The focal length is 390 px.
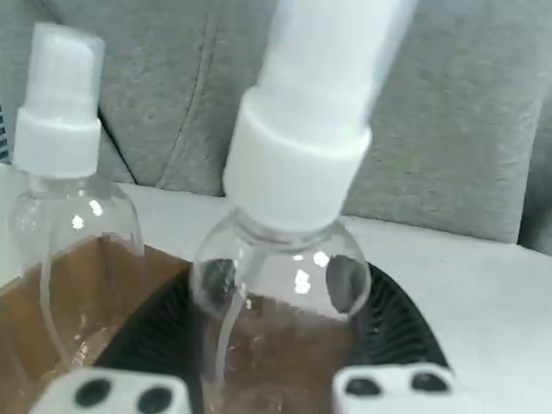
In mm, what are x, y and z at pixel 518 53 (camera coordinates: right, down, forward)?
(153, -99, 253)

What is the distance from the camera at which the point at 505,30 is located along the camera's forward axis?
24.6 centimetres

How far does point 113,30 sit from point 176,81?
5.8 centimetres

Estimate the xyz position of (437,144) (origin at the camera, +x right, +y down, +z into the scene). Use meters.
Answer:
(0.117, -0.047, 0.294)

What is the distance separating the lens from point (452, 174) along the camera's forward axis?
0.308m

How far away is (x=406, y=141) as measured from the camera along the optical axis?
11.63 inches

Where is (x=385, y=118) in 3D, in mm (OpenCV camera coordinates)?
(75, -66, 288)

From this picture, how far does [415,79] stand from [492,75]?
1.95 inches

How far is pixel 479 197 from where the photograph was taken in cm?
31.9

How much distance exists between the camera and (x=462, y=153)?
0.973 feet

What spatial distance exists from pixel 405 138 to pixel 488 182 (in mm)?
80

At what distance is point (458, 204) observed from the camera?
0.324m

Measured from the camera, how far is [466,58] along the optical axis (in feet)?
0.844

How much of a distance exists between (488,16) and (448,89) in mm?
48

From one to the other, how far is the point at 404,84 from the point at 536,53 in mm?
83

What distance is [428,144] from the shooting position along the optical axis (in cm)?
29.5

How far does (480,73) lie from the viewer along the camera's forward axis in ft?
0.860

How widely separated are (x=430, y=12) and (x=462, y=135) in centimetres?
9.1
